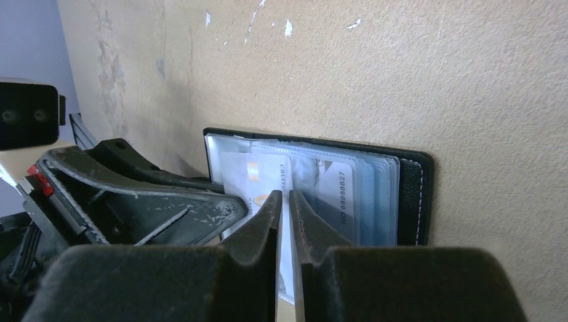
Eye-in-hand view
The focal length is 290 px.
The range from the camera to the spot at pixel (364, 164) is 11.8 centimeters.
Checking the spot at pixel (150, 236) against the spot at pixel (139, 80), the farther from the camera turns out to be the spot at pixel (139, 80).
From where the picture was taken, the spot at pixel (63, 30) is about 44.2 centimeters away.
